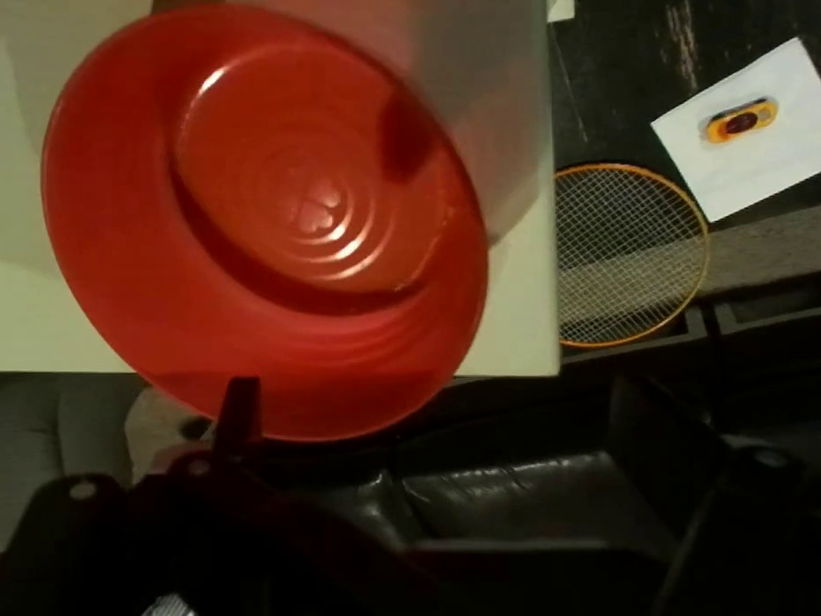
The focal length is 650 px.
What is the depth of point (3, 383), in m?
1.50
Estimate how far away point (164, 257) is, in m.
0.22
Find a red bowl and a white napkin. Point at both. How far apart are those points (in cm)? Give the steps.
Red bowl: pixel (264, 227), depth ≈ 21.3 cm
White napkin: pixel (746, 169), depth ≈ 82.4 cm
Difference across the image ≈ 58.5 cm
Depth difference = 82.4 − 21.3 = 61.1 cm
Straight-line distance = √(difference across the image² + depth difference²) = √(58.5² + 61.1²) = 84.6 cm
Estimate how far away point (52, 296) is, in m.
0.26
